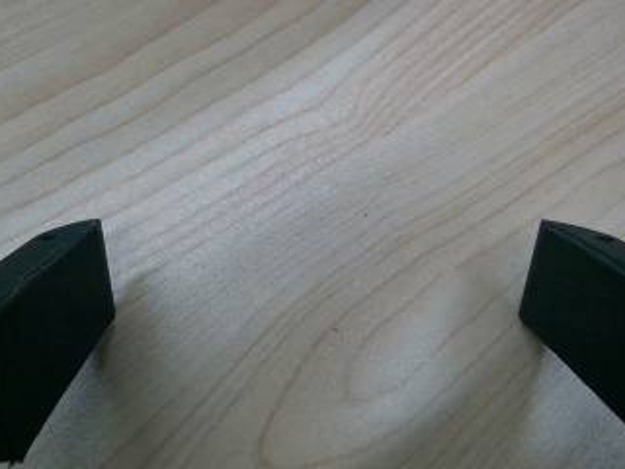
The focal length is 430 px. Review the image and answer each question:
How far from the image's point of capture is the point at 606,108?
134mm

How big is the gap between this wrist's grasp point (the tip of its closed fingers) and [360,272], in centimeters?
1.4

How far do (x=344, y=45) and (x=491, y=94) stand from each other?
4.8 centimetres

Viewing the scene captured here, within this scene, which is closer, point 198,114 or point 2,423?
point 2,423

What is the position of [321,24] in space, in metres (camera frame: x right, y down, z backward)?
(0.003, -0.070, -0.142)

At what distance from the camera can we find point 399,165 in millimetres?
121

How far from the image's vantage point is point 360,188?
0.116m

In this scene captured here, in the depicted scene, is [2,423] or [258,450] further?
[258,450]

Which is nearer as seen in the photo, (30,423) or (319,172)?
(30,423)

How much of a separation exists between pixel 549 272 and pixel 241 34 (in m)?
0.114

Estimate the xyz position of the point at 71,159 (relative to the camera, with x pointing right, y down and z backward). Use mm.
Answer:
(-68, -21, -114)

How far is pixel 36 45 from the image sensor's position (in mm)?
131

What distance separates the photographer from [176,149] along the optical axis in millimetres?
118

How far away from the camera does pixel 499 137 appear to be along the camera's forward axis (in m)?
0.127

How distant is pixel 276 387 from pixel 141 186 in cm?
6.4

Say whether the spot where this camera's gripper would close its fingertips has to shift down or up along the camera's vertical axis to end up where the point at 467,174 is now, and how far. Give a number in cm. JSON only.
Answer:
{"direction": "up", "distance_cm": 1.9}

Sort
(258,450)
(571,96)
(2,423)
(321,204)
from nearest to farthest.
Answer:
(2,423)
(258,450)
(321,204)
(571,96)

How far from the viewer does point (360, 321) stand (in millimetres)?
101

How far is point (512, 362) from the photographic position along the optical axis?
100 mm

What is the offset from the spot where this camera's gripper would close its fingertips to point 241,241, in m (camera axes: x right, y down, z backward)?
(-0.020, 0.000, 0.004)

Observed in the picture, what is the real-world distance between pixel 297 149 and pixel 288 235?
27mm

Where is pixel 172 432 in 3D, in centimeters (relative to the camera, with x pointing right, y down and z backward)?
(-3.0, 4.2, -8.8)

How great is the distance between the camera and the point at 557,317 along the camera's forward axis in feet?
0.272

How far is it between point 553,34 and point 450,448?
0.442 feet

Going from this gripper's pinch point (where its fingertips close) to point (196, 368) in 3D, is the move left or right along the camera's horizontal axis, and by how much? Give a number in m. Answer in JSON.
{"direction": "left", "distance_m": 0.028}

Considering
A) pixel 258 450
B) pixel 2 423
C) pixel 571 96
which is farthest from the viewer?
pixel 571 96
